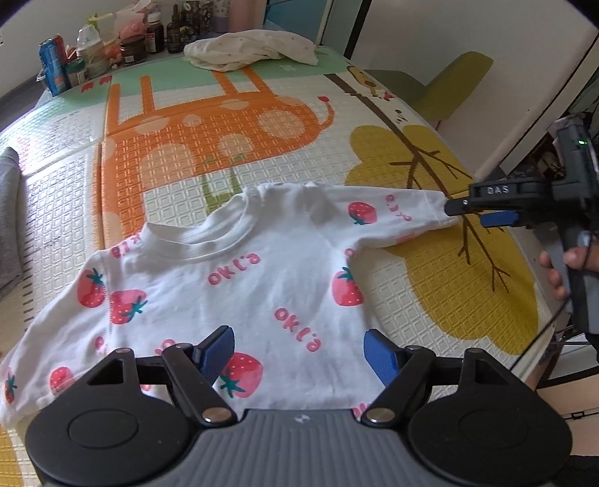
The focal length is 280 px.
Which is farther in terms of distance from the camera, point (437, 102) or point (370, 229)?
point (437, 102)

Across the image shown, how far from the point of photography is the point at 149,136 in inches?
13.20

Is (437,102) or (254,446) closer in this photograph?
(254,446)

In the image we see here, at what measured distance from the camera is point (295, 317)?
0.26 m

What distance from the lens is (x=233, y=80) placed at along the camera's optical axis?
455 millimetres

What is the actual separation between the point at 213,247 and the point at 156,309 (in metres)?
0.08

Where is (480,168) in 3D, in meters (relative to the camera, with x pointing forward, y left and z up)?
(1.391, -1.120, 0.581)

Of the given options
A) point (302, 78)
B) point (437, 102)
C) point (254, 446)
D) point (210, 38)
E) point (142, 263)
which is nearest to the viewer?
point (254, 446)

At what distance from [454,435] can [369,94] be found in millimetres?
626

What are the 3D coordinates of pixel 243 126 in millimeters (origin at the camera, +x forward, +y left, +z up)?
(371, 83, 199)

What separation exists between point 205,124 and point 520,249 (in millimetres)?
566

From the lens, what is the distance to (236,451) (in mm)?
46

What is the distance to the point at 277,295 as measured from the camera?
263 millimetres

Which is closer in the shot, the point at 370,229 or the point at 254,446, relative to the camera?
the point at 254,446

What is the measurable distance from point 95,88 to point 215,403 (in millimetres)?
687

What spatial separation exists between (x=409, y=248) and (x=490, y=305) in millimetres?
147

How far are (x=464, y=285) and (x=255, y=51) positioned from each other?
1.921ft

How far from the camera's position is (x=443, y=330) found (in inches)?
11.23

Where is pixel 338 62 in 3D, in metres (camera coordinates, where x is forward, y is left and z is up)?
(0.580, -0.100, 0.513)

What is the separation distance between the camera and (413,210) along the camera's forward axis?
0.35 meters

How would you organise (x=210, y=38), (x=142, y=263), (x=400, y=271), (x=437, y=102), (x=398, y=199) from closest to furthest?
(x=142, y=263)
(x=400, y=271)
(x=398, y=199)
(x=210, y=38)
(x=437, y=102)

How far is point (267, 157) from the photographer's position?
35.0 centimetres

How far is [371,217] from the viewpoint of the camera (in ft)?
1.11
